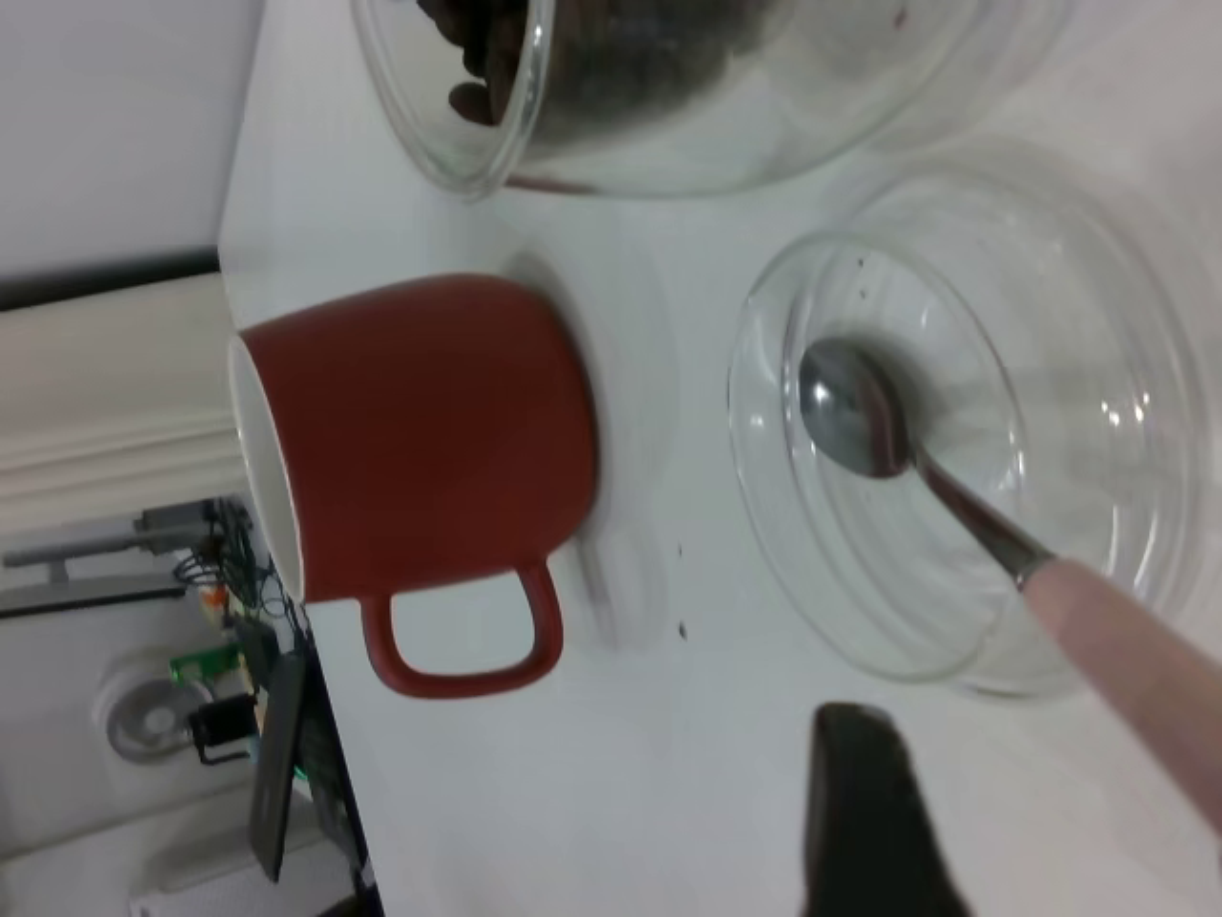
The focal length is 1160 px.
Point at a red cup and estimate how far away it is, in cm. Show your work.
Pixel: (417, 415)
Endpoints: (389, 286), (468, 695)
Span in the image = √((468 - 389)² + (695 - 286)²) = 417 px
Actual span ≈ 12.1 cm
Depth = focal length × actual span / span in the image = 1160 × 12.1 / 417 = 33.7 cm
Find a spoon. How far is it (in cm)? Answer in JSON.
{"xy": [1165, 686], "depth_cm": 13.0}
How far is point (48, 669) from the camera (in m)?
3.064
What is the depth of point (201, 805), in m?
3.200
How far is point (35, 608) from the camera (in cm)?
178.0
